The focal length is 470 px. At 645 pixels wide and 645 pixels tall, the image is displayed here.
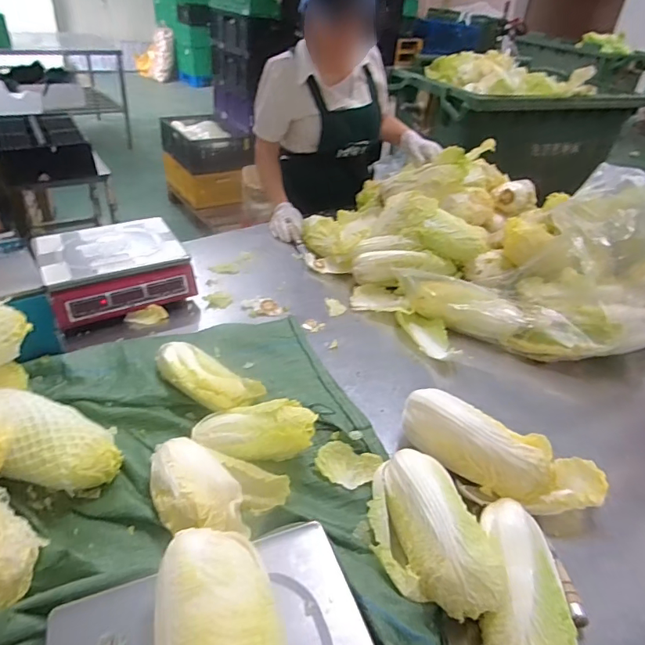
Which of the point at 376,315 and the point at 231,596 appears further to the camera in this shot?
the point at 376,315

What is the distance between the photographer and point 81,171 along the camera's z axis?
7.307 ft

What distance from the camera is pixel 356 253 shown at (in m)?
1.21

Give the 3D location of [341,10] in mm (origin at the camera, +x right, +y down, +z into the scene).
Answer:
(55, -897, 1366)

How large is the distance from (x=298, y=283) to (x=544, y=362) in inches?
24.46

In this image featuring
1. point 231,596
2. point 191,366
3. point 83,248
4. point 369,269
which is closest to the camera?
point 231,596

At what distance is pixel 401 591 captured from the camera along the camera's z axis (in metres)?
0.59

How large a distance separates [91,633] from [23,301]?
1.803 ft

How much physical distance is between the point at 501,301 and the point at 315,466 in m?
0.61

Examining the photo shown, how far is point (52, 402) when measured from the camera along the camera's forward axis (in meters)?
0.71

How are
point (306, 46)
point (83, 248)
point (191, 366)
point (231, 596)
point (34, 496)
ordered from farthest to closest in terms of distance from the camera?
point (306, 46) → point (83, 248) → point (191, 366) → point (34, 496) → point (231, 596)

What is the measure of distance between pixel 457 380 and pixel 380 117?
1030mm

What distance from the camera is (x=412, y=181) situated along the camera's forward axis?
126.6cm

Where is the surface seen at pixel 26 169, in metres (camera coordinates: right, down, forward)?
(-1.330, -0.687, 2.132)

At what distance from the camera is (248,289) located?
1208 mm

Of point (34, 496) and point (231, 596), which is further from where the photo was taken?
point (34, 496)

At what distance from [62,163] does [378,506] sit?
2202mm

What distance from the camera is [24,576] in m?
0.56

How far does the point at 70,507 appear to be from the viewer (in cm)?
67.2

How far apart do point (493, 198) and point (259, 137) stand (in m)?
0.75

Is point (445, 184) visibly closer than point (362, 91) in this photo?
Yes

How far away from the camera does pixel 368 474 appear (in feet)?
2.47

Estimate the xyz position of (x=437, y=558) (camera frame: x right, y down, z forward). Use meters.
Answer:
(0.141, 0.289, 0.583)
